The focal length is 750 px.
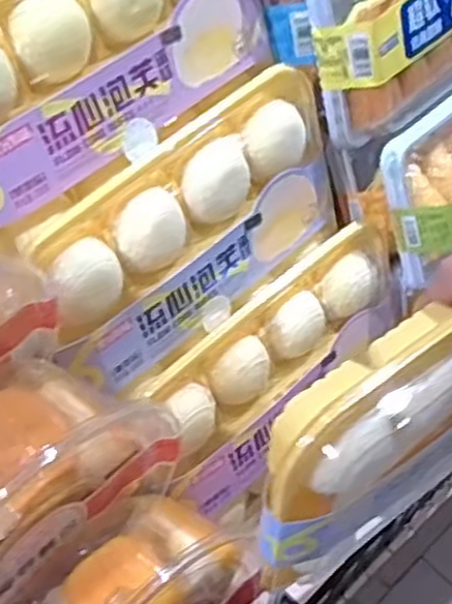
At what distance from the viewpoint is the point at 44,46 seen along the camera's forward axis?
50.1 centimetres

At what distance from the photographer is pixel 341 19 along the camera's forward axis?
1.876 feet

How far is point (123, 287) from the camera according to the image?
0.530m

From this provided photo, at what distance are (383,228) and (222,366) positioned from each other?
0.642 ft

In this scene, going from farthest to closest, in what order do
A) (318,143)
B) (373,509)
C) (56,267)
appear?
(318,143)
(56,267)
(373,509)

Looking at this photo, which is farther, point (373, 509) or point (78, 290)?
point (78, 290)

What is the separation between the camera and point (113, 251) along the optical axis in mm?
517

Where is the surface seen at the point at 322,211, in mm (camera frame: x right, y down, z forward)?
(77, -71, 629)

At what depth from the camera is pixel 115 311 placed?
0.517 metres

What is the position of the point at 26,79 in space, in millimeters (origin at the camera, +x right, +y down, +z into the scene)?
(-129, -141, 504)

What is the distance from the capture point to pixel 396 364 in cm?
37.8

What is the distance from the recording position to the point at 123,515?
1.594ft

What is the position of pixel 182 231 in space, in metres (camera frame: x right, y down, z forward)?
(-0.031, -0.048, 0.542)

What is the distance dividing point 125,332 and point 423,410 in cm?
21.8

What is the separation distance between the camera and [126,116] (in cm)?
53.3

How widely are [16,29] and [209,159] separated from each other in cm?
14.9

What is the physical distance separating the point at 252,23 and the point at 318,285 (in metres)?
0.201

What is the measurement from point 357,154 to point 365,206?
0.046 metres

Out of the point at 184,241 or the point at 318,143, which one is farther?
the point at 318,143

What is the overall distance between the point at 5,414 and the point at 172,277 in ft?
0.591

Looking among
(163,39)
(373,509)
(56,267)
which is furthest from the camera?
(163,39)

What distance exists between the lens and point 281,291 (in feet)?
2.014

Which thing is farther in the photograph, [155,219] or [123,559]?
[155,219]
